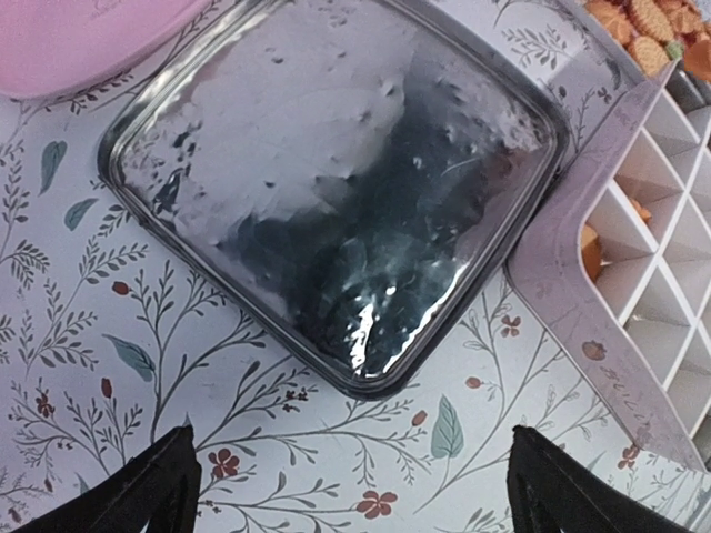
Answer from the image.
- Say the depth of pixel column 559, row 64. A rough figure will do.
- 19cm
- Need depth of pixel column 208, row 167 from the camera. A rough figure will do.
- 16cm
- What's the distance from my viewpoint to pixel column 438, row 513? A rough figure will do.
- 16cm
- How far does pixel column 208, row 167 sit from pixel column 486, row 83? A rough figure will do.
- 15cm
